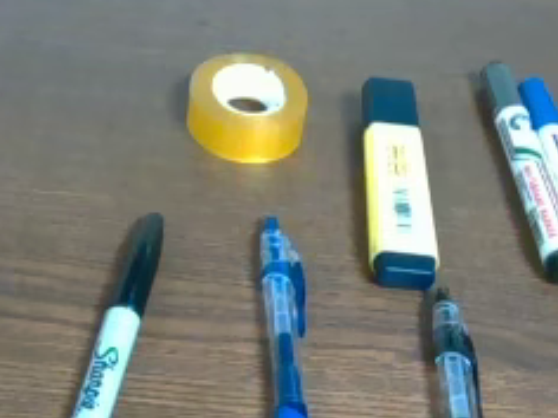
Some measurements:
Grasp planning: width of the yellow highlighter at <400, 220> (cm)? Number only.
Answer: 2.4
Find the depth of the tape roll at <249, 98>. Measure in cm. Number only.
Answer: 34.9
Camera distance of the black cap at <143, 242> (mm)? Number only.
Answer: 287
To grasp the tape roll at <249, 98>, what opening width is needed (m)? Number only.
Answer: 0.051
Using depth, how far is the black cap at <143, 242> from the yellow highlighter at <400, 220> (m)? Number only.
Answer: 0.100
